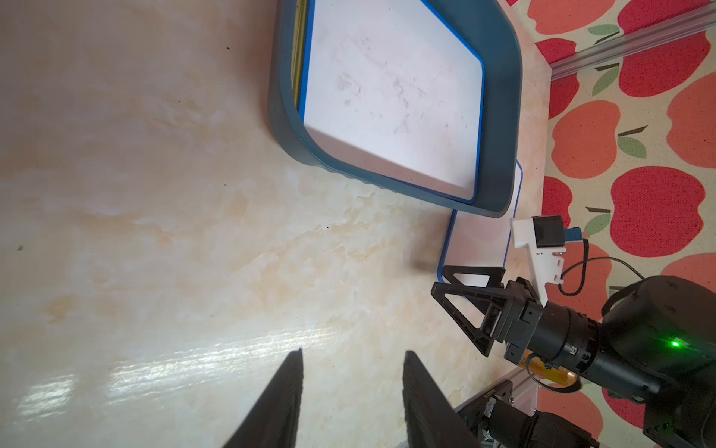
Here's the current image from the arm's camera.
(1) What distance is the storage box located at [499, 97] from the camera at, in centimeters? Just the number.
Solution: 38.0
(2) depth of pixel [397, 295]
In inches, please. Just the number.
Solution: 12.5
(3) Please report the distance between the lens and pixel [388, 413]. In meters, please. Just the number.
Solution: 0.314
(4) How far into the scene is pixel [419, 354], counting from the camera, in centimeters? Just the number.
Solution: 34.7
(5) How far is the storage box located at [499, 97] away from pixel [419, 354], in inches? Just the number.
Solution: 14.7
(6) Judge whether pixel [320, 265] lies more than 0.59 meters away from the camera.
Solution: no
